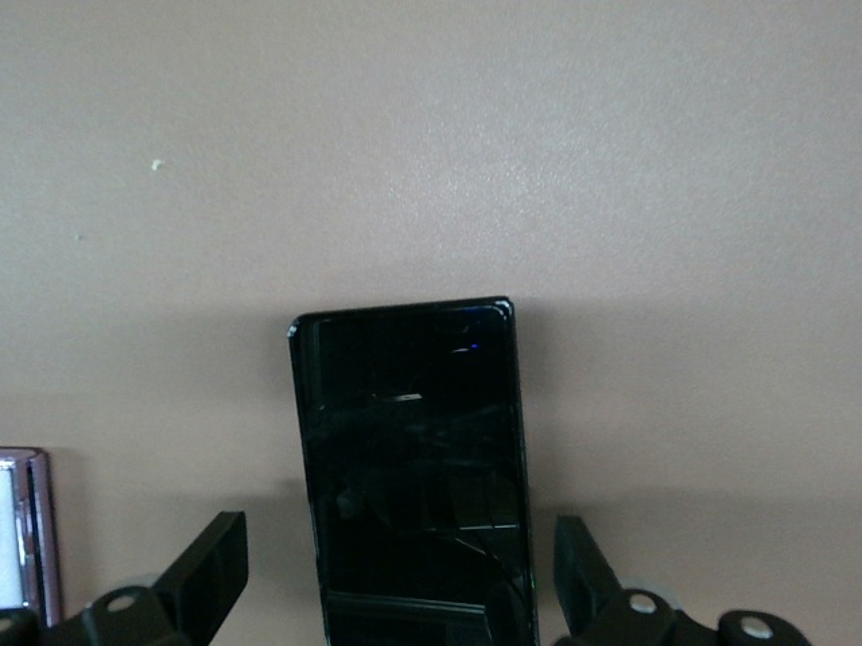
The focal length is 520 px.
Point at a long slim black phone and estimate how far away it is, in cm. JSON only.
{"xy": [411, 471], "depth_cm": 16.0}
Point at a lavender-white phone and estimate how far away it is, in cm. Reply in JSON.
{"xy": [27, 532], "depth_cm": 17.6}
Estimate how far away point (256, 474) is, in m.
0.18
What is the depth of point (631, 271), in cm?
16.2
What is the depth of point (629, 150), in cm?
15.8
